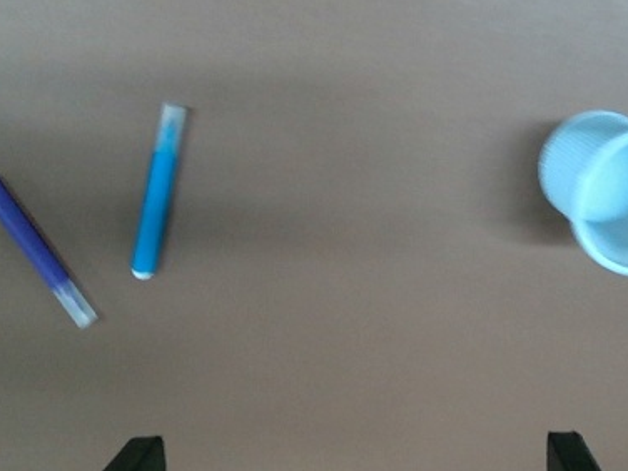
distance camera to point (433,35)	42.9 cm
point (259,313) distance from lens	51.0 cm
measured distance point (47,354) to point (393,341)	27.5 cm
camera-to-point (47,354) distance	54.6 cm
